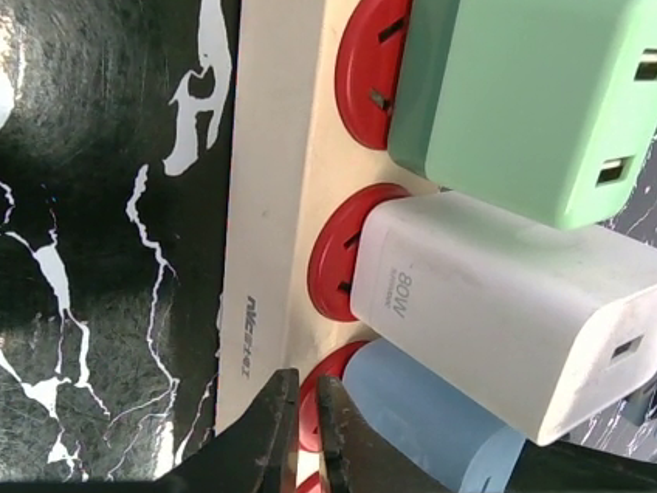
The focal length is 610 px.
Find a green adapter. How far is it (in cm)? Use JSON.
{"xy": [538, 73], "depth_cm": 10.1}
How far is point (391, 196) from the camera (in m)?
0.14
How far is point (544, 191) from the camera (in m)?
0.10
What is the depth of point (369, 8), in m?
0.11
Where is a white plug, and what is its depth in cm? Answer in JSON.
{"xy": [546, 321], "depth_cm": 10.8}
